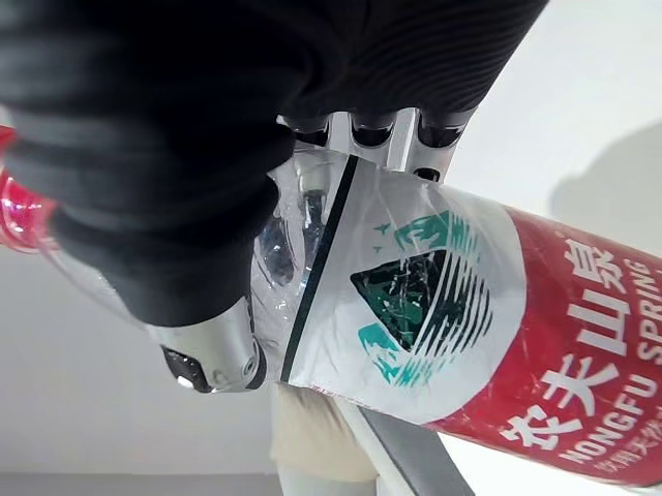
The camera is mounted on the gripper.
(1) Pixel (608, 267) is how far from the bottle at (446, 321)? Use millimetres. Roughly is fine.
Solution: distance from the bottle at (446, 321) to pixel (608, 267) is roughly 55 millimetres
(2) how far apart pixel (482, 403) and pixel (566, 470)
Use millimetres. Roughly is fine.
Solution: The straight-line distance between pixel (482, 403) and pixel (566, 470) is 40 millimetres.
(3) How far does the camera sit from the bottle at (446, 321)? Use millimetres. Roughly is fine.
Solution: From the lens, the bottle at (446, 321) is about 84 millimetres away.
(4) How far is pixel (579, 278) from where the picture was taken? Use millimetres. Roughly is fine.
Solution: Pixel (579, 278) sits 89 millimetres from the camera.
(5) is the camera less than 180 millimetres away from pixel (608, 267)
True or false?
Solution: true
